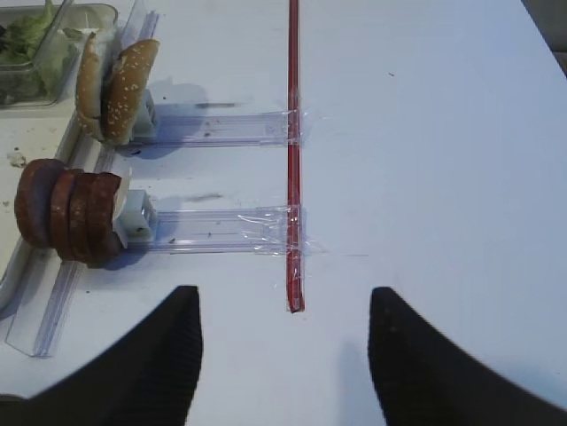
remaining stroke from fingertips to the red strip @ 293,152: 273 mm
the meat patties @ 66,220 along-axis offset from the jaw tips: 157 mm
lateral correction for the meat patties @ 66,220: Left
the red strip @ 293,152 sideways correction: 9 mm right
